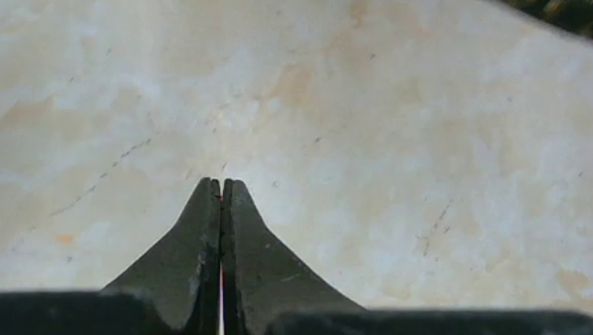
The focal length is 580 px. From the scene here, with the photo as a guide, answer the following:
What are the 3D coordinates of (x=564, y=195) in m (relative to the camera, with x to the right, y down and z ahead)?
(0.150, 0.015, 0.349)

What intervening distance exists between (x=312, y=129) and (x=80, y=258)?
0.116m

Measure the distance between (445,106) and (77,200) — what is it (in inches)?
7.27

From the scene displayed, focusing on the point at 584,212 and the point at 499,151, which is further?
the point at 584,212

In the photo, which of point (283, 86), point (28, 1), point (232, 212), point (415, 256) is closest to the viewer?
point (232, 212)

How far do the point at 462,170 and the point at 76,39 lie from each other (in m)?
0.204

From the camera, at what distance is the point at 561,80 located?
335mm

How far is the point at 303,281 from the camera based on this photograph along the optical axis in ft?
0.284

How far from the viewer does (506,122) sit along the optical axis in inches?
12.60

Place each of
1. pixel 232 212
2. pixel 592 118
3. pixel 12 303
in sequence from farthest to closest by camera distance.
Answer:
pixel 592 118
pixel 232 212
pixel 12 303

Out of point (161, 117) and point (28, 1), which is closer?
point (28, 1)

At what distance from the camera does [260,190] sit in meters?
0.258

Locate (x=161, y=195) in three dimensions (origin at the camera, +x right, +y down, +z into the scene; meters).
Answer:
(-0.057, 0.012, 0.236)

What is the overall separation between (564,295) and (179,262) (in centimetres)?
32.6

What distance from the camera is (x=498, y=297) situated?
1.103 feet

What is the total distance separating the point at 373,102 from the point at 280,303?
0.211 m

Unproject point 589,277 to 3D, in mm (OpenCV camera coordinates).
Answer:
(171, 64, 369)

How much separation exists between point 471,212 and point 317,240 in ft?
0.303

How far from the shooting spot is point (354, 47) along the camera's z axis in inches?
10.60

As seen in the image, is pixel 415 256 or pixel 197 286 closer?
pixel 197 286

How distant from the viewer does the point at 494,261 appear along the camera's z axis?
13.02 inches

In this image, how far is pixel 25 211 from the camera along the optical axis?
21.1cm

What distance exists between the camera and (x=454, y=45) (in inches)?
11.68
